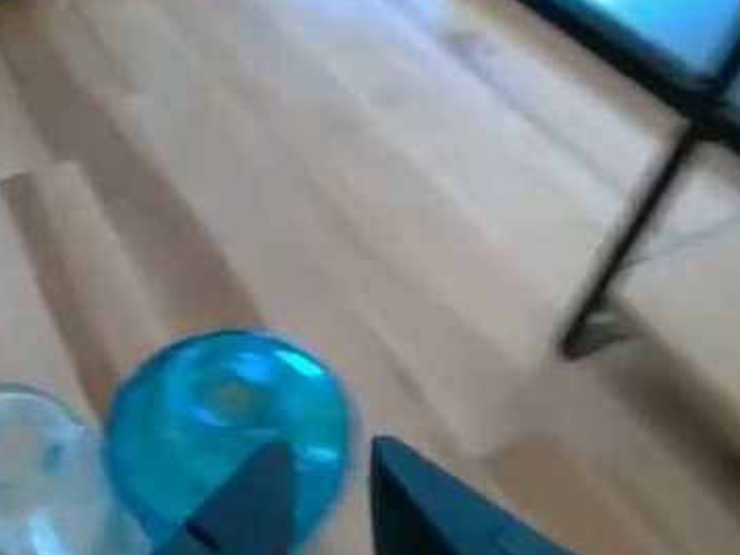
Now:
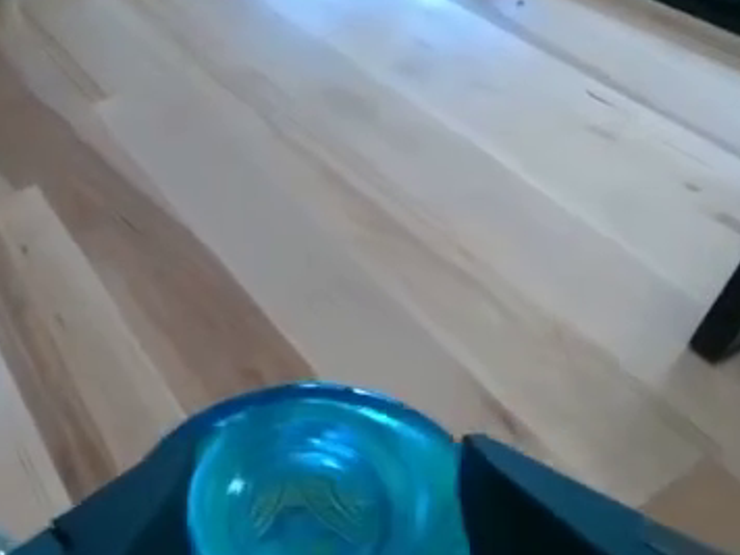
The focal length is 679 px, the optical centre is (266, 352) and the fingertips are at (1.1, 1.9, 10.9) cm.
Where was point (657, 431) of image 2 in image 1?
[516, 403]
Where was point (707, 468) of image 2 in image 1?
[545, 433]
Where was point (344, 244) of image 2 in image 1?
[311, 239]
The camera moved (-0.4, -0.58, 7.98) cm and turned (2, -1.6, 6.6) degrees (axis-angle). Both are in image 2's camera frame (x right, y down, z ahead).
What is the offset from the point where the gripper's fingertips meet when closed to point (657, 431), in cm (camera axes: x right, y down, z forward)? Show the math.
In image 1: (516, 403)
Lens distortion: small
With the camera's turn undone = (516, 403) rotated by (-2, 1.6, -6.6) degrees = (544, 397)
Disparity in x = 544 - 657 = -113 px
Pixels from centre = 544 - 266 = 278 px
Depth = (focal length * move right - pixels from centre * move ahead) / disparity = (679 * (-0.4) - 278 * 7.98) / (-113) = (-271.6 - 2218.44) / (-113) = -2490.04 / (-113) = 22.0 cm
Right of the camera = (x - centre x) * depth / focal length = (657 - 266) * 22.0 / 679 = 12.7 cm
Down from the camera = (y - centre y) * depth / focal length = (431 - 352) * 22.0 / 679 = 2.6 cm
Offset = (right, down, depth) - fingertips = (12.7, 2.6, 22.0) - (1.1, 1.9, 10.9) = (11.6, 0.7, 11.1) cm
Is that point where the fingertips would close? no
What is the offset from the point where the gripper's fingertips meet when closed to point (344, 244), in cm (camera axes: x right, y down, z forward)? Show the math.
In image 1: (311, 239)
Lens distortion: small
With the camera's turn undone = (311, 239) rotated by (-2, 1.6, -6.6) degrees = (318, 257)
Disparity in x = 318 - 344 = -26 px
Pixels from centre = 318 - 266 = 52 px
Depth = (focal length * move right - pixels from centre * move ahead) / disparity = (679 * (-0.4) - 52 * 7.98) / (-26) = (-271.6 - 414.96) / (-26) = -686.56 / (-26) = 26.4 cm
Right of the camera = (x - centre x) * depth / focal length = (344 - 266) * 26.4 / 679 = 3.0 cm
Down from the camera = (y - centre y) * depth / focal length = (244 - 352) * 26.4 / 679 = -4.2 cm
Offset = (right, down, depth) - fingertips = (3.0, -4.2, 26.4) - (1.1, 1.9, 10.9) = (1.9, -6.1, 15.5) cm
Is that point where the fingertips would close? no
